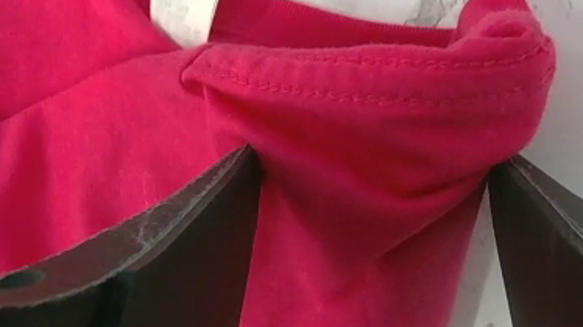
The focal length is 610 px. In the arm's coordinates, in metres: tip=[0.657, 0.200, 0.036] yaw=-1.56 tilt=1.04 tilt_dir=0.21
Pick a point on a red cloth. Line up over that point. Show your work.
Red cloth: pixel (52, 116)
Spot straight below the gripper: (372, 162)
Offset right in the image ≈ -0.104 m
Offset up in the image ≈ 0.015 m
Image right, in the arm's axes = (cos(yaw), sin(yaw)) = (cos(-1.56), sin(-1.56)) = (0.011, -1.000)
Image up, in the arm's axes = (-sin(yaw), cos(yaw)) = (1.000, 0.011)
Move = offset right * image right + offset up * image up = -0.104 * (0.011, -1.000) + 0.015 * (1.000, 0.011) = (0.014, 0.104) m
Target = tip + move = (0.657, 0.200) + (0.014, 0.104) = (0.671, 0.304) m
Distance to move = sqrt(0.014^2 + 0.104^2) = 0.105 m
Lined up before the move (within 0.02 m)? 0.105 >= 0.02, so no
